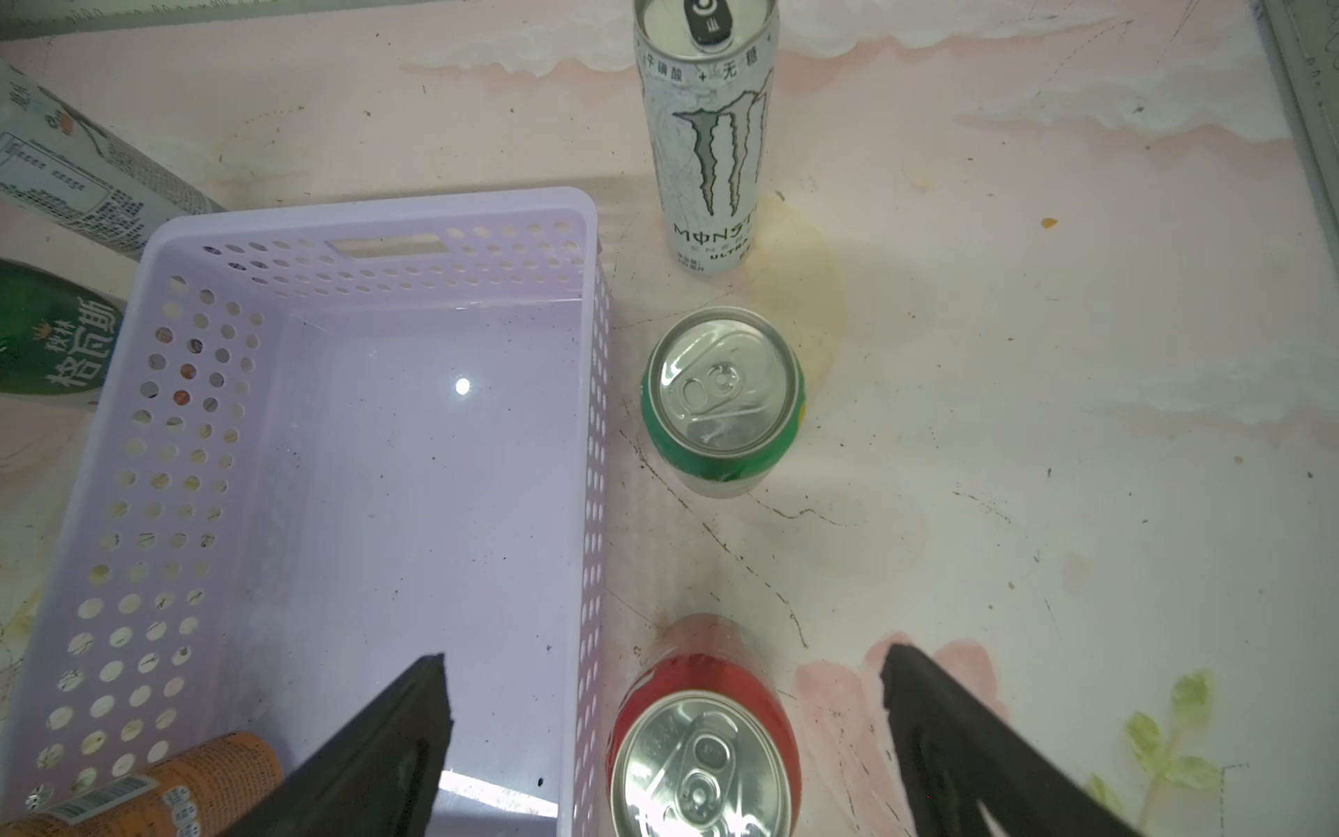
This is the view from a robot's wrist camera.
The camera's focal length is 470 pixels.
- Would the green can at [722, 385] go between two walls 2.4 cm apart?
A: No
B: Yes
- A
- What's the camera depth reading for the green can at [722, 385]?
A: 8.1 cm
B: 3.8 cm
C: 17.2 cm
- C
